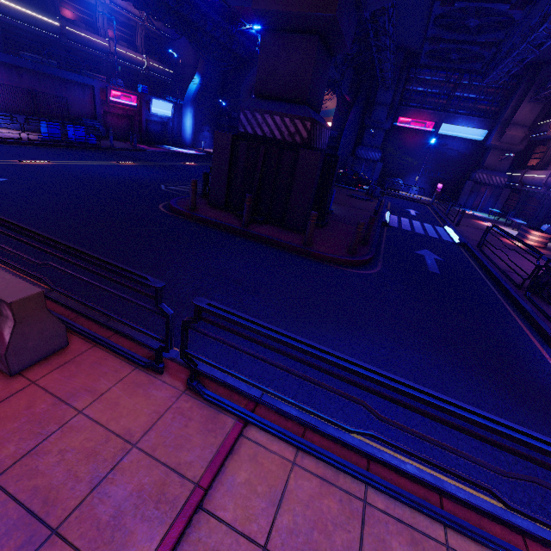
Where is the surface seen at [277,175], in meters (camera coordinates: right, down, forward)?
(0.08, -3.54, 9.73)

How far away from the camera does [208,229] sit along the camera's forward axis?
9.01 m

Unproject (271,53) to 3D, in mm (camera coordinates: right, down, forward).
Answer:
(-129, -7393, 9188)

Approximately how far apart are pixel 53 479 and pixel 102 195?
34.0ft

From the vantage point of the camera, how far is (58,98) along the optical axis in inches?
892

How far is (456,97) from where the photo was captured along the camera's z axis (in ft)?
96.0

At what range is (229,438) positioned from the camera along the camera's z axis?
9.20 feet

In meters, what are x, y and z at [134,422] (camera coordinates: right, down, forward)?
(-1.42, 1.48, 2.77)

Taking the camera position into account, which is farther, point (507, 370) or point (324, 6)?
point (324, 6)

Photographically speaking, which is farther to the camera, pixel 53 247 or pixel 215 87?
pixel 215 87

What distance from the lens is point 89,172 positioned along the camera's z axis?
1316 centimetres

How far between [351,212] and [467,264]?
6448mm

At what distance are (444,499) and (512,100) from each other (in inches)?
1410

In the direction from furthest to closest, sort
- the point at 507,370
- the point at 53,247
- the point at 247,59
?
the point at 247,59
the point at 507,370
the point at 53,247

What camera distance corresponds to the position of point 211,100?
36719mm

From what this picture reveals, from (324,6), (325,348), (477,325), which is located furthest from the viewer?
(324,6)

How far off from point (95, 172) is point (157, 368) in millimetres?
13906

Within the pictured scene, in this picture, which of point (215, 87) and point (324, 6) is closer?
point (324, 6)

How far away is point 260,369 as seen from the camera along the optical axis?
13.0 ft

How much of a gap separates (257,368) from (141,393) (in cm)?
154

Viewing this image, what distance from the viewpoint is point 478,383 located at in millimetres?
4590

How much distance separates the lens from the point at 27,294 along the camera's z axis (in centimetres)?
287

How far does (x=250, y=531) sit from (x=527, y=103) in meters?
36.6
